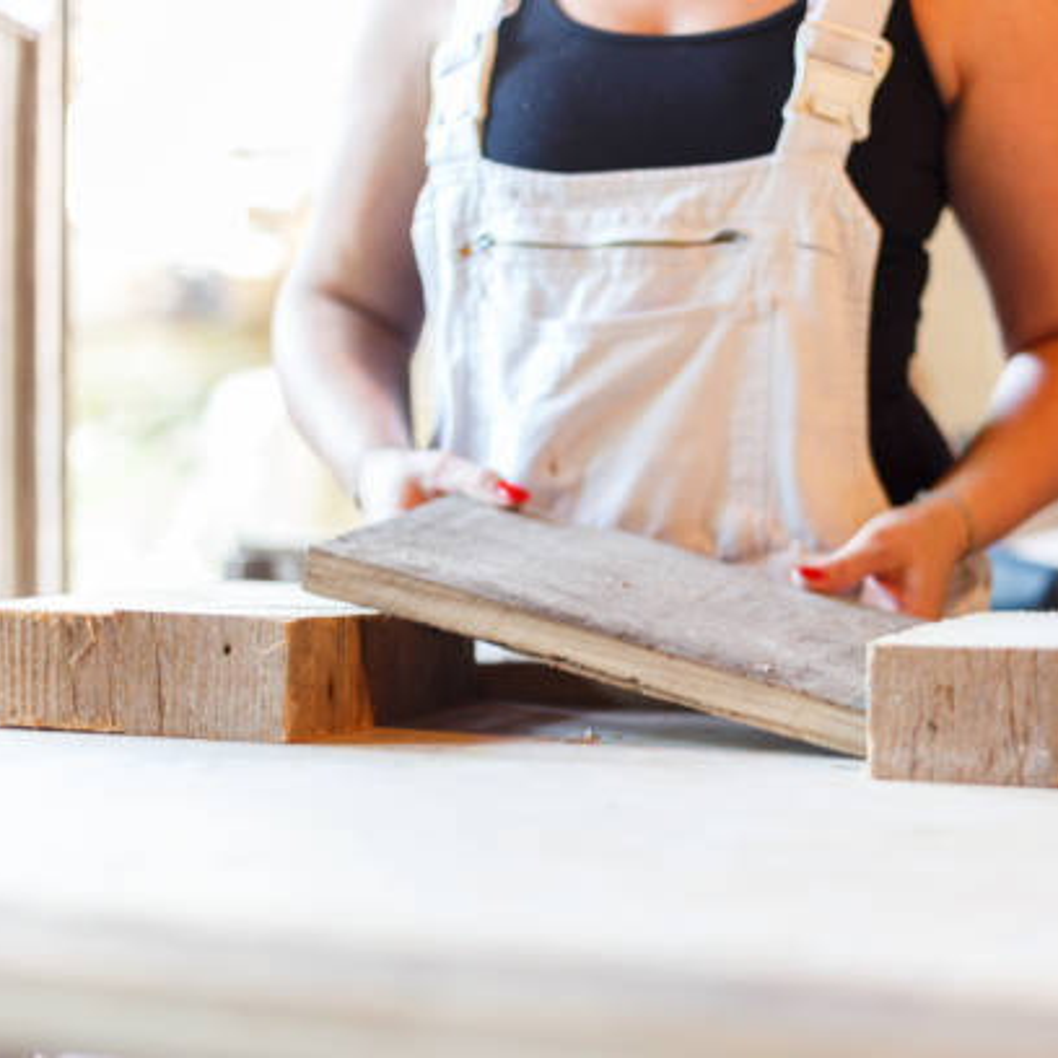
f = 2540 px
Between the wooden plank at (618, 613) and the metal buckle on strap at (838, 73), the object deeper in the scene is the metal buckle on strap.
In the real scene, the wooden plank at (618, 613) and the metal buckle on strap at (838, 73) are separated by 44.8 cm, point to point.
